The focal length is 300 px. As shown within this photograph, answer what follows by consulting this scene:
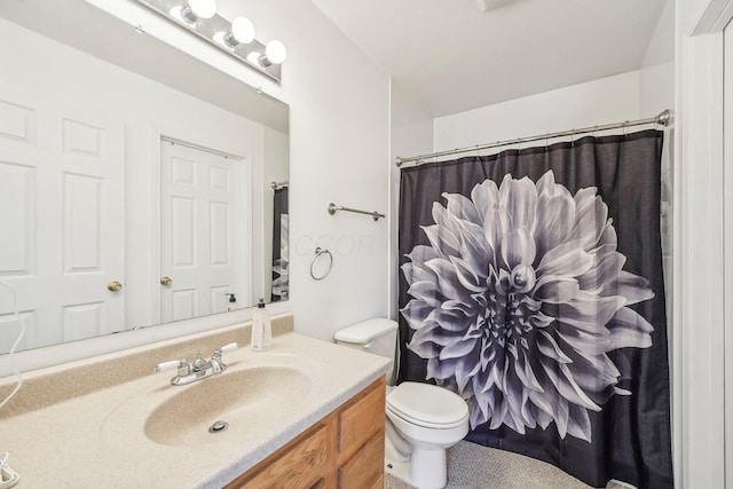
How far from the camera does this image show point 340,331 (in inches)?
64.5

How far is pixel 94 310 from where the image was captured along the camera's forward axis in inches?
33.1

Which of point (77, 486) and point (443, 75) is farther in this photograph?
point (443, 75)

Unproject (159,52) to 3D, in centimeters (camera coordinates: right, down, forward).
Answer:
(-68, -63, 98)

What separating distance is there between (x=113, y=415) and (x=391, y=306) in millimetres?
1653

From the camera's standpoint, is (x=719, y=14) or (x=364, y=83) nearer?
(x=719, y=14)

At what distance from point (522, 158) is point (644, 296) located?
0.89 m

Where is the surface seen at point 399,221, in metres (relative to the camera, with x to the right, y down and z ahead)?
(0.23, -0.16, 2.11)

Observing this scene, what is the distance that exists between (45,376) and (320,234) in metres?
1.05

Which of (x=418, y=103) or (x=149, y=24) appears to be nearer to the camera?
(x=149, y=24)

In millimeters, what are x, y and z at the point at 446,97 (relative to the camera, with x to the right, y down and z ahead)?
(629, -1159, 2363)

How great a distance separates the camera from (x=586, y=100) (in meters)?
2.12

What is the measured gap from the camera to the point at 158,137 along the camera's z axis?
0.97 metres

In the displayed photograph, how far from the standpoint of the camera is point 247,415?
953 millimetres

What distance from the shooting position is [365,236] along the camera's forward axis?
6.28 ft

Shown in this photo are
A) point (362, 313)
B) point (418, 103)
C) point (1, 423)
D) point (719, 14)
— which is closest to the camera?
point (1, 423)

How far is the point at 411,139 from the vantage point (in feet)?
7.82

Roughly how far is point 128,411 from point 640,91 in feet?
9.78

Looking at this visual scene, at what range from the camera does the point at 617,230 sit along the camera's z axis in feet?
4.84

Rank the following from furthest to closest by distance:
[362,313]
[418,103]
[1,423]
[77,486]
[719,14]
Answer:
[418,103], [362,313], [719,14], [1,423], [77,486]

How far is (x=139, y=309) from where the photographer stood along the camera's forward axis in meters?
0.92

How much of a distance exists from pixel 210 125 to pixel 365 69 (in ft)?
3.87

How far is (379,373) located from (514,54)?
1997 millimetres
